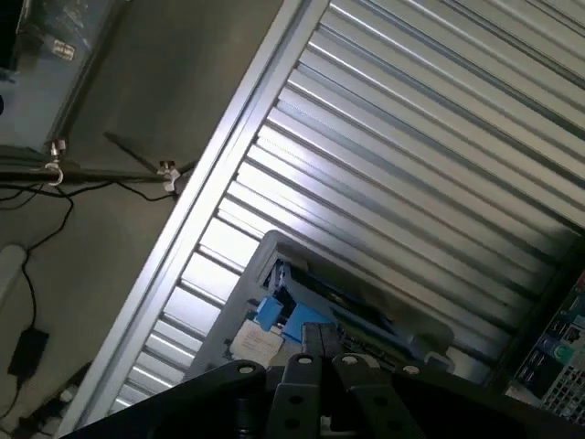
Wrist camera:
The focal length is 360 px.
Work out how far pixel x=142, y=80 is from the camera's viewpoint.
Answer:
approximately 44.7 inches
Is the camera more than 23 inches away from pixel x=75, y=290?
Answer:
yes
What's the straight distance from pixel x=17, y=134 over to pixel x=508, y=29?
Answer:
approximately 46.2 inches
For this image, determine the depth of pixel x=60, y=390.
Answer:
approximately 47.9 inches
